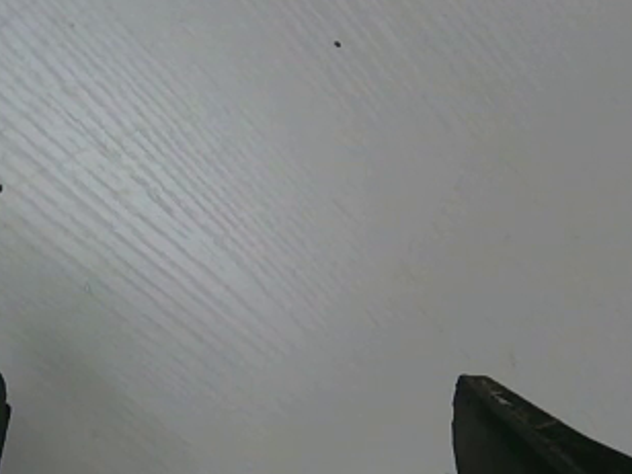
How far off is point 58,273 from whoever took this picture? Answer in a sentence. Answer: It's about 21.4 cm away.
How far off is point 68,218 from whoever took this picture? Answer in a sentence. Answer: It's about 21.6 cm away.
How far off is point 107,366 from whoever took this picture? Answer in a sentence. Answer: It's about 22.1 cm away.
